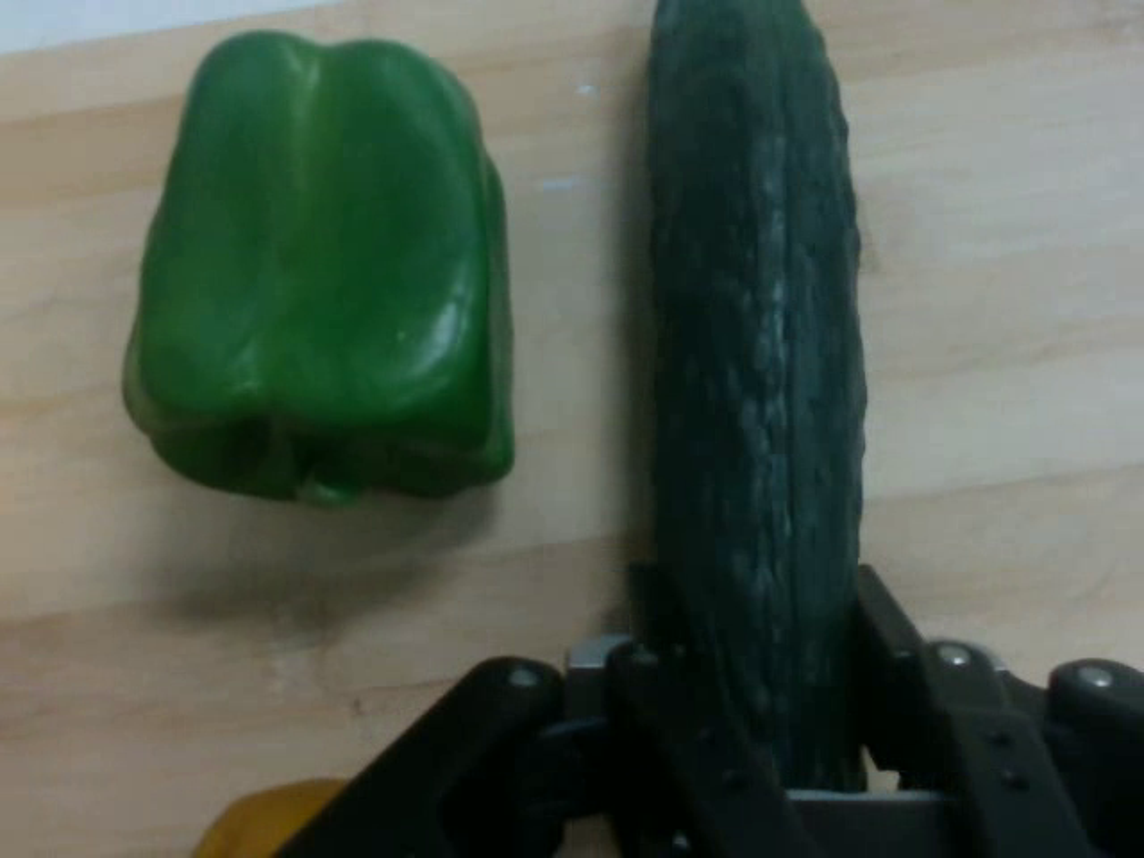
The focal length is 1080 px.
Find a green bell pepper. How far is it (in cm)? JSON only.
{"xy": [324, 269], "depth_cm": 17.0}
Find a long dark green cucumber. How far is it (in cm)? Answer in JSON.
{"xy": [760, 394], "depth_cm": 15.8}
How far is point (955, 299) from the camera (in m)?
0.226
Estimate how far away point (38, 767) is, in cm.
21.1
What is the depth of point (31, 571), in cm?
22.1
